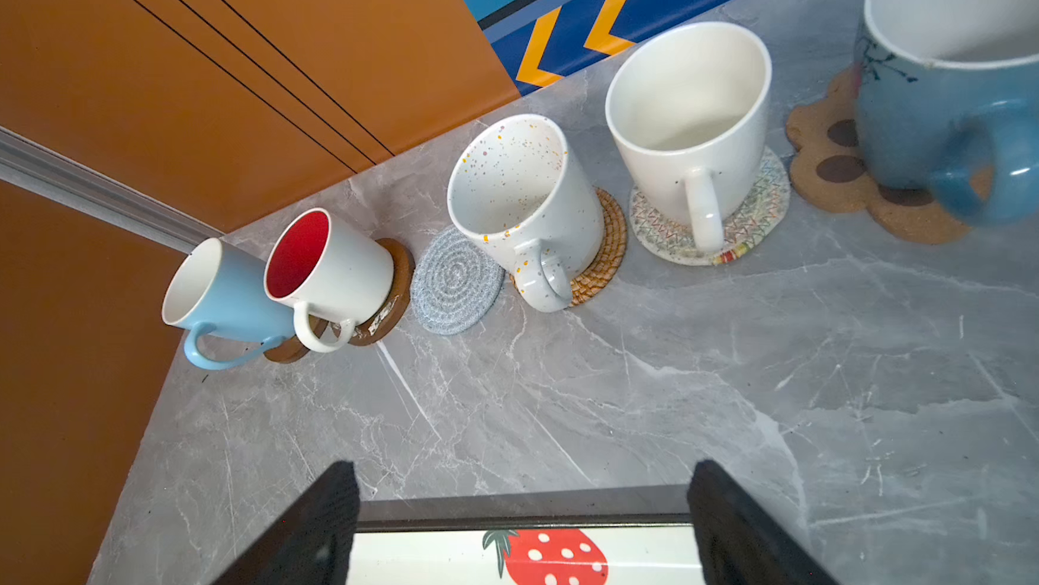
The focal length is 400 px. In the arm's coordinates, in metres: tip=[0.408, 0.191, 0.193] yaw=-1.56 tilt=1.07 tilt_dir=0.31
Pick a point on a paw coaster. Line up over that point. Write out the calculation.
Paw coaster: at (836, 168)
Where the gripper would land: (672, 490)
Offset right in the image ≈ 0.134 m
Offset up in the image ≈ 0.167 m
Image right, in the arm's axes = (cos(yaw), sin(yaw)) = (cos(-1.56), sin(-1.56)) = (0.011, -1.000)
Image up, in the arm's axes = (-sin(yaw), cos(yaw)) = (1.000, 0.011)
Move = offset right * image right + offset up * image up = 0.134 * (0.011, -1.000) + 0.167 * (1.000, 0.011) = (0.168, -0.132) m
Goal = tip + move = (0.408, 0.191) + (0.168, -0.132) = (0.576, 0.059) m
Distance to move = sqrt(0.168^2 + (-0.132)^2) = 0.214 m
Lined up before moving (within 0.02 m)? 0.214 >= 0.02, so no
